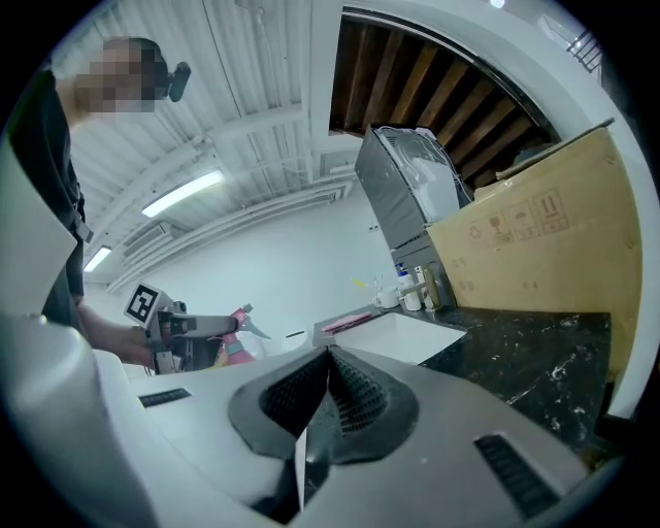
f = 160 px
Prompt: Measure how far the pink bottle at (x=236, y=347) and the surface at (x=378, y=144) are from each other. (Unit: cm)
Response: about 124.9 cm

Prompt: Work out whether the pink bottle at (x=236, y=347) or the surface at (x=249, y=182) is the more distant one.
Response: the surface at (x=249, y=182)

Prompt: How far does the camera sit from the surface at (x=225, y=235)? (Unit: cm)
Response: about 261.0 cm

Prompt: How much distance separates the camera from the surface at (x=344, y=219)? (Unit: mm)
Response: about 2907 mm

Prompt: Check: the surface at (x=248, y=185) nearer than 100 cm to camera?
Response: no

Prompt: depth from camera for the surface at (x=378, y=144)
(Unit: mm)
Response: about 859 mm

